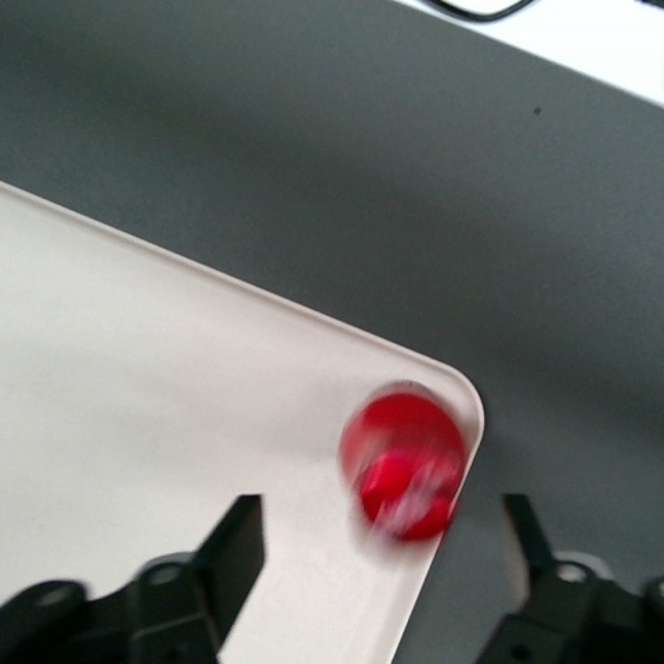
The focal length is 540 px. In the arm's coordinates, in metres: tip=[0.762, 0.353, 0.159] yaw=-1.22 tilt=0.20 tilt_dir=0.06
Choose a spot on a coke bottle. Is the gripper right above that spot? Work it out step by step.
Coke bottle: at (404, 464)
Going straight down, the gripper lands at: (375, 503)
Offset right in the picture ≈ 0.010 m
Offset up in the picture ≈ 0.012 m
Picture right, in the arm's axes = (cos(yaw), sin(yaw)) = (cos(-1.22), sin(-1.22)) = (0.344, -0.939)
Picture up, in the arm's axes = (-sin(yaw), cos(yaw)) = (0.939, 0.344)
Move = offset right · picture right + offset up · picture up = 0.010 · (0.344, -0.939) + 0.012 · (0.939, 0.344) = (0.015, -0.005) m
Target = tip + move = (0.762, 0.353) + (0.015, -0.005) = (0.777, 0.348) m
Distance to move = √(0.015² + (-0.005)²) = 0.016 m
Lined up (within 0.02 m)? 0.016 < 0.02, so yes
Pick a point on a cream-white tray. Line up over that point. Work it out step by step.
Cream-white tray: at (168, 361)
Going straight down, the gripper lands at: (375, 503)
Offset right in the picture ≈ -0.125 m
Offset up in the picture ≈ 0.049 m
Picture right, in the arm's axes = (cos(yaw), sin(yaw)) = (cos(-1.22), sin(-1.22)) = (0.344, -0.939)
Picture up, in the arm's axes = (-sin(yaw), cos(yaw)) = (0.939, 0.344)
Move = offset right · picture right + offset up · picture up = -0.125 · (0.344, -0.939) + 0.049 · (0.939, 0.344) = (0.003, 0.134) m
Target = tip + move = (0.762, 0.353) + (0.003, 0.134) = (0.765, 0.487) m
Distance to move = √(0.003² + 0.134²) = 0.134 m
Lined up to begin with (within 0.02 m)? 0.134 ≥ 0.02, so no
